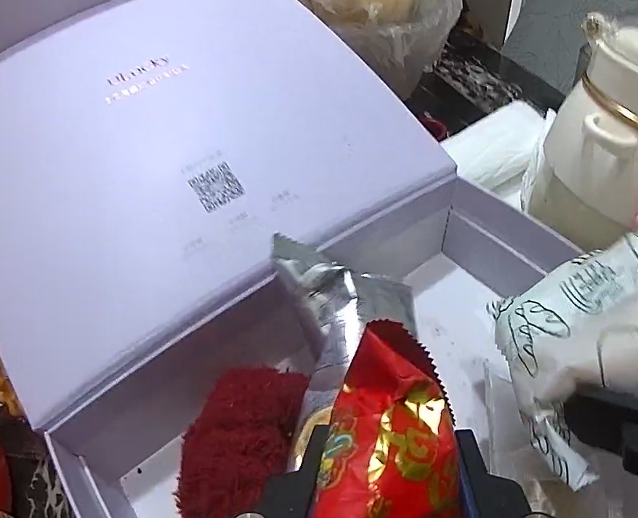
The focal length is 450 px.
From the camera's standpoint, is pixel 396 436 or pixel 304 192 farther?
pixel 304 192

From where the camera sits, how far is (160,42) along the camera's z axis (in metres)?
0.21

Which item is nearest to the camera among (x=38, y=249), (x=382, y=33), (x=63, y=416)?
(x=63, y=416)

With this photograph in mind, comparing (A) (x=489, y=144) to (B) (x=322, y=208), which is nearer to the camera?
(B) (x=322, y=208)

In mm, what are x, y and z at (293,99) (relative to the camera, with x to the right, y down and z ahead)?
(-14, -79, 211)

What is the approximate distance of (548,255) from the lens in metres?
0.19

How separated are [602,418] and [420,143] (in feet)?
0.53

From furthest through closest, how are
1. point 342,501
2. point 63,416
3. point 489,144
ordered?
point 489,144
point 63,416
point 342,501

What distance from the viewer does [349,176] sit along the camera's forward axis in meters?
0.20

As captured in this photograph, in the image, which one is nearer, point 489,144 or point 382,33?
point 489,144

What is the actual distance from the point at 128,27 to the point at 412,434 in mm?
254

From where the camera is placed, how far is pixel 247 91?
20.8 cm

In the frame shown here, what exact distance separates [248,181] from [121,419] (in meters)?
0.11

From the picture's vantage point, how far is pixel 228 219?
17.7 centimetres

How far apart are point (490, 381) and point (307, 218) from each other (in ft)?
0.37

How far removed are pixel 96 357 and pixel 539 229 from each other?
0.19 metres

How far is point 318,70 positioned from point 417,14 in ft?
0.54

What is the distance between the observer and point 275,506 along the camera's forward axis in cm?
7.9

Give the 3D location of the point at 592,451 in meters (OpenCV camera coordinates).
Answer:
(0.080, 0.055, 0.104)

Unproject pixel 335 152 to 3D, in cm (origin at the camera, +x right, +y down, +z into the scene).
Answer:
(0.7, -4.9, 20.1)

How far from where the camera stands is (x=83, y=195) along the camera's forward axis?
0.17 meters

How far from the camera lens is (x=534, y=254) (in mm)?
197

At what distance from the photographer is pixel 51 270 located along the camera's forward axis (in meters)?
0.15
